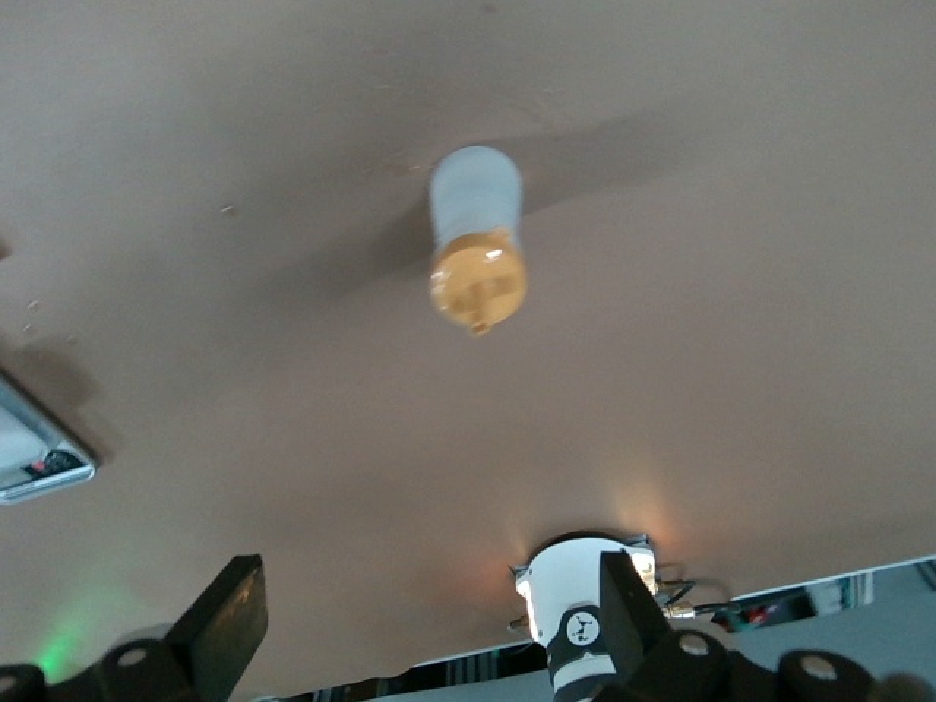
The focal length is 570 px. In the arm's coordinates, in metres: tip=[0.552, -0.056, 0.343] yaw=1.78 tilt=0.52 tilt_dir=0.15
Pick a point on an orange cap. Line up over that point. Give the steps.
Orange cap: pixel (478, 282)
Where the gripper would land: (458, 255)
Offset right in the picture: about 0.012 m
Offset up in the picture: about -0.014 m
Picture right, in the arm's axes = (cos(yaw), sin(yaw)) = (cos(1.78), sin(1.78)) = (-0.208, 0.978)
Picture up, in the arm's axes = (-sin(yaw), cos(yaw)) = (-0.978, -0.208)
Move = offset right * picture right + offset up * picture up = 0.012 * (-0.208, 0.978) + (-0.014) * (-0.978, -0.208) = (0.011, 0.015) m
Target = tip + move = (0.552, -0.056) + (0.011, 0.015) = (0.563, -0.041) m
Distance to move = sqrt(0.011^2 + 0.015^2) = 0.019 m
Lined up already (within 0.02 m)? 0.019 < 0.02, so yes
